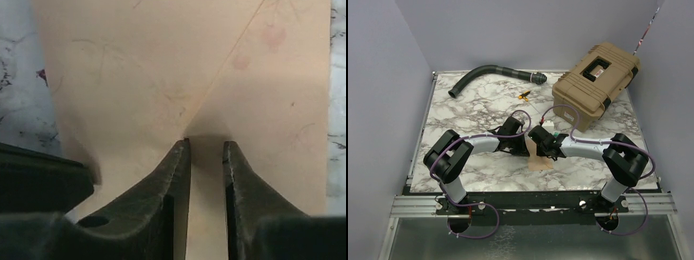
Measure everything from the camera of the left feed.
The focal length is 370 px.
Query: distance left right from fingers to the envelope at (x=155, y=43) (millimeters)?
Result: 20 left
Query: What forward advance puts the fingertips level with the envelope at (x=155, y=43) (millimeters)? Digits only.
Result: 28
